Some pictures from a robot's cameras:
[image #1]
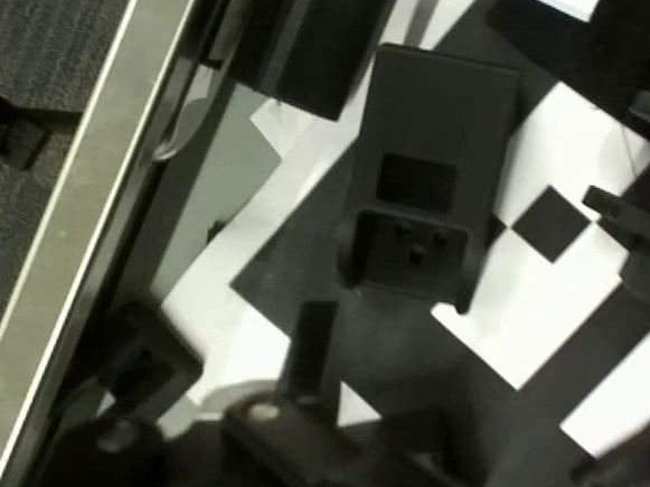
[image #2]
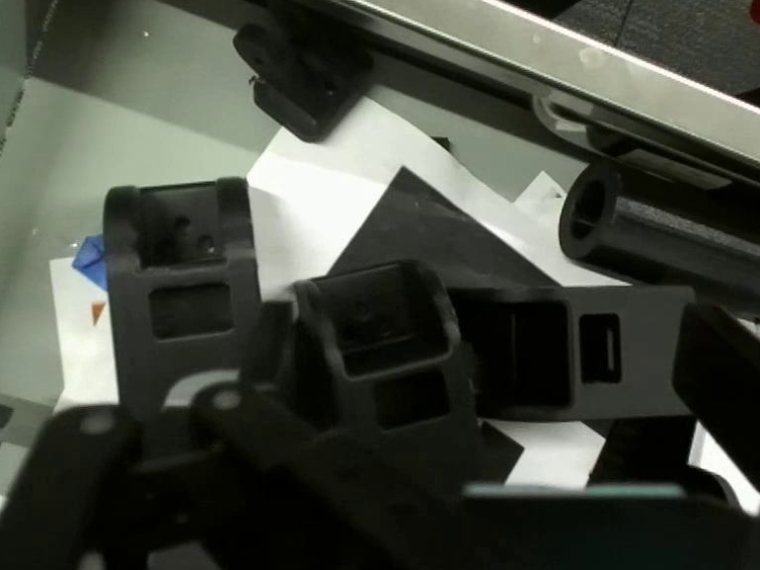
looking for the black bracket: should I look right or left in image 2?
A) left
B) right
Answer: A)
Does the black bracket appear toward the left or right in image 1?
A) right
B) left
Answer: A)
